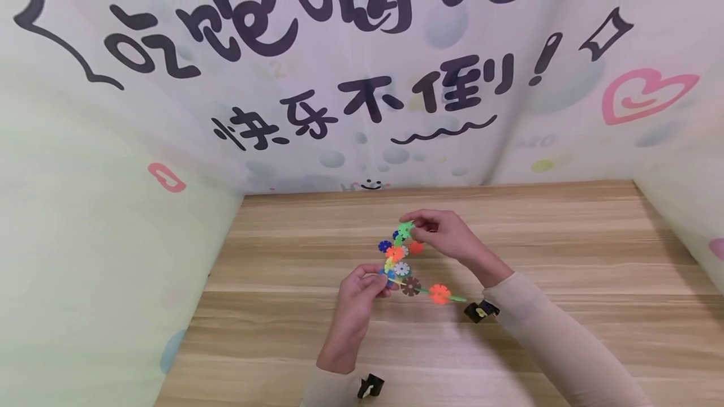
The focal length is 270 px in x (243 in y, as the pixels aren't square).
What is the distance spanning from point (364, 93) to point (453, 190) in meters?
0.386

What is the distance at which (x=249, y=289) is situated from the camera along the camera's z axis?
594mm

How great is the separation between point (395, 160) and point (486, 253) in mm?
313

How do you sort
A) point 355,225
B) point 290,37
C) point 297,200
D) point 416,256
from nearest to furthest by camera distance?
1. point 290,37
2. point 416,256
3. point 355,225
4. point 297,200

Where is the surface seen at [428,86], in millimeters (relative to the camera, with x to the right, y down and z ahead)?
(108, -214, 448)

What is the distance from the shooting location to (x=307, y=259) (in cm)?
62.3

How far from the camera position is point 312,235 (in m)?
0.678

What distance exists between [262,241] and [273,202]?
0.452 feet

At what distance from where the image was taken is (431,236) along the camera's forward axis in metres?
0.440

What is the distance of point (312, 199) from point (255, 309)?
12.90 inches

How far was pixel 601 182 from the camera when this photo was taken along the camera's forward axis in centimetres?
70.0

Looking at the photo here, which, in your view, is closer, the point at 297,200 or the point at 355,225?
the point at 355,225

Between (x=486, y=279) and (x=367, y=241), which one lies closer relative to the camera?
(x=486, y=279)

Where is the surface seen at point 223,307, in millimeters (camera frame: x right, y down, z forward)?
(-299, 247, 577)

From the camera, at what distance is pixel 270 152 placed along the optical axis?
599 millimetres

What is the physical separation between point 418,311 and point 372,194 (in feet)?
1.128

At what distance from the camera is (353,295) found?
1.378 ft

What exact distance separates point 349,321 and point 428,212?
22.6cm

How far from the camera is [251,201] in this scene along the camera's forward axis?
773 millimetres

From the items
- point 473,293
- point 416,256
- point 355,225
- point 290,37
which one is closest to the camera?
point 290,37

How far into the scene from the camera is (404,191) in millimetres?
732

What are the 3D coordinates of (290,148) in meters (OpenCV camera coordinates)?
(-0.157, -0.132, 0.587)

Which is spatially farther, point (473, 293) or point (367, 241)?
point (367, 241)
